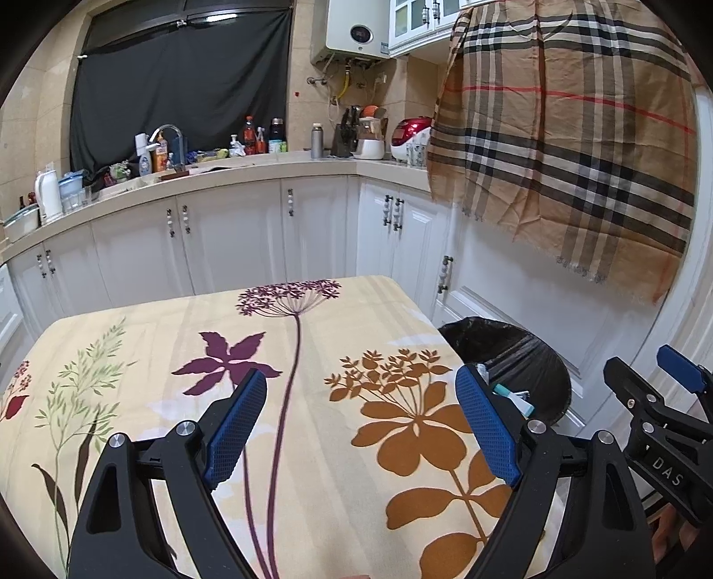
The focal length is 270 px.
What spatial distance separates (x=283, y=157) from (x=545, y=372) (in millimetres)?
1617

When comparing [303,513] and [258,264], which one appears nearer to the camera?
[303,513]

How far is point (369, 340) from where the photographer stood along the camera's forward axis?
0.341 metres

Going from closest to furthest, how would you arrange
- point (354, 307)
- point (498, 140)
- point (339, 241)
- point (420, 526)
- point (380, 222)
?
point (420, 526)
point (354, 307)
point (498, 140)
point (380, 222)
point (339, 241)

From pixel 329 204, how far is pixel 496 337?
90.9 centimetres

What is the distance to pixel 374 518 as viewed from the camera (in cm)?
15.6

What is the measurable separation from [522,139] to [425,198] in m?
0.414

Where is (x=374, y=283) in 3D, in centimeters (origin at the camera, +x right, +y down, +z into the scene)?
(2.4, -2.5, 46.5)

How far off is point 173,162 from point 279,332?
1465 millimetres

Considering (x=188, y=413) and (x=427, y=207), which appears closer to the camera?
(x=188, y=413)

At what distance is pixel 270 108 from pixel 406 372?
1.675 meters

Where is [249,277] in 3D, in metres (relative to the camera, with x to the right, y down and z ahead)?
(-0.494, -0.097, 1.154)

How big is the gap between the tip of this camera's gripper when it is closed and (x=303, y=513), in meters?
0.138

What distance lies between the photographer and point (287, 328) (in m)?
0.355

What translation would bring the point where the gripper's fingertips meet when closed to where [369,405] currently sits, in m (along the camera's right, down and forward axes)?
(0.009, 0.070, 0.124)

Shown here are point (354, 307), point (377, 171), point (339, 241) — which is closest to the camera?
point (354, 307)

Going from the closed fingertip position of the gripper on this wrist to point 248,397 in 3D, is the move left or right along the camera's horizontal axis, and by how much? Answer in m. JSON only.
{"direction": "left", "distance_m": 0.042}

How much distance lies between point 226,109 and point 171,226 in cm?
86.5

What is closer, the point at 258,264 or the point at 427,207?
the point at 427,207

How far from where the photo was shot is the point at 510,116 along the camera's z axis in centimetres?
39.4

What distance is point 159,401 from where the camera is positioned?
8.84 inches

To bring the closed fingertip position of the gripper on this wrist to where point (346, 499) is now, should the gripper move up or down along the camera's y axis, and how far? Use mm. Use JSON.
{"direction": "down", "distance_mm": 121}

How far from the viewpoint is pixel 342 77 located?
1.257 meters

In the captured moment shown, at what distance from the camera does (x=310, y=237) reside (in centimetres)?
119.2

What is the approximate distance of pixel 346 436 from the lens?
223 mm

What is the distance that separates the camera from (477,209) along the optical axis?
552mm

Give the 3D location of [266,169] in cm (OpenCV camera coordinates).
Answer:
(-36.6, -50.6, 93.5)
